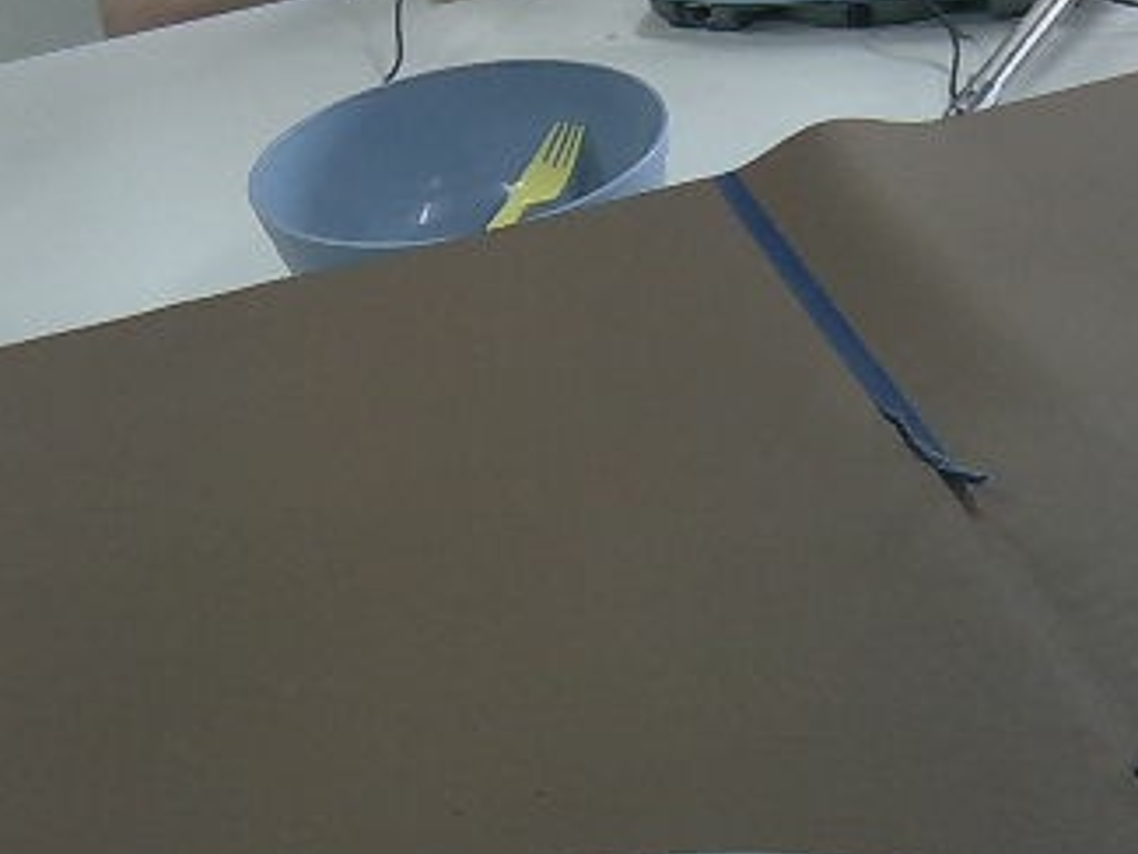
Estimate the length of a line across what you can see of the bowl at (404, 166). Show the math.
Real size ≈ 19.5 cm
Edge pixels: (254, 200), (663, 102)
Size in pixels = √((663 − 254)² + (200 − 102)²) = 421 px
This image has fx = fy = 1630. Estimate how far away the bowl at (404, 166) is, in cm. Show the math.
Depth = focal length × real size / size in pixels = 1630 × 19.5 / 421 = 75.5 cm
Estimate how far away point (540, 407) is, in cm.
55.4
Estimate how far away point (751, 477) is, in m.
0.505
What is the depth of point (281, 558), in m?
0.506
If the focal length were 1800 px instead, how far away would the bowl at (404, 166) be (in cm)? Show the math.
Depth = focal length × real size / size in pixels = 1800 × 19.5 / 421 = 83.4 cm
